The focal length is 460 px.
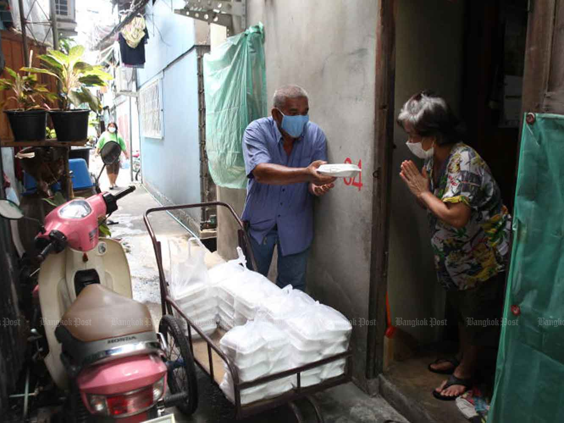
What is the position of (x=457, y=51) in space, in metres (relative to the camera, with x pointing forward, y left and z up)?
(3.36, -1.29, 1.17)

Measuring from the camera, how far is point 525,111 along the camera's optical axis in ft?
6.30

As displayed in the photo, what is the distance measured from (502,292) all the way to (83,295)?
2.47m

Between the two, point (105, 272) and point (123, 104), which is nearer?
point (105, 272)

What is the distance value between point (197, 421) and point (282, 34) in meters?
3.23

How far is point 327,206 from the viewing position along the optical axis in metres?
3.59

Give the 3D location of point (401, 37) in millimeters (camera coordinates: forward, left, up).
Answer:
(3026, -790, 1152)

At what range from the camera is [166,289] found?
320cm

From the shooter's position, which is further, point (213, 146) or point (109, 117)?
point (109, 117)

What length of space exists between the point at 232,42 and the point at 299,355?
3.48 metres

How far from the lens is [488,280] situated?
2.75 m

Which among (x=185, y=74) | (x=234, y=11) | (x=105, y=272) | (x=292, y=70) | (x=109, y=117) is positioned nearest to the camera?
(x=105, y=272)

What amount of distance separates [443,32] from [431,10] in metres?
0.19

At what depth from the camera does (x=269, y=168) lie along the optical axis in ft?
10.5

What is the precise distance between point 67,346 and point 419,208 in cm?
250

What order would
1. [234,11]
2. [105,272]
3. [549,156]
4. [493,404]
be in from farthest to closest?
[234,11] > [105,272] > [493,404] > [549,156]

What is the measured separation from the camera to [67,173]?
426 cm

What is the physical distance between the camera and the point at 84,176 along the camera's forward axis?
6.31 m

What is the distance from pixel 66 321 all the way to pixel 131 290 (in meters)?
1.16

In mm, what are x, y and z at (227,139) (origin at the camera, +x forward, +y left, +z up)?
(5138, 616, 808)

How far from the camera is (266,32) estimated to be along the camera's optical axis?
4437 millimetres

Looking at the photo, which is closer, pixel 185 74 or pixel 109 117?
pixel 185 74

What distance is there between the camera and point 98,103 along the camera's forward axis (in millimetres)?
4084
